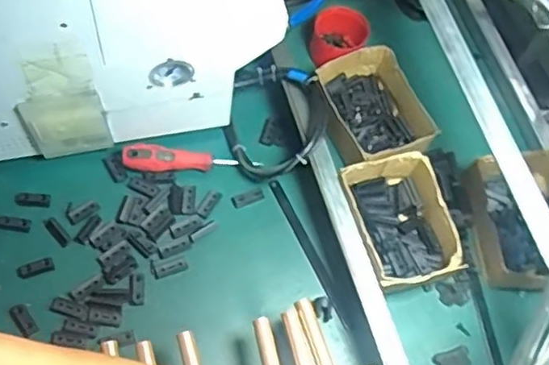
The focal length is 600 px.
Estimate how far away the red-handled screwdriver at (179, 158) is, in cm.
69.6
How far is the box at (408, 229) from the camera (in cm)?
65.0
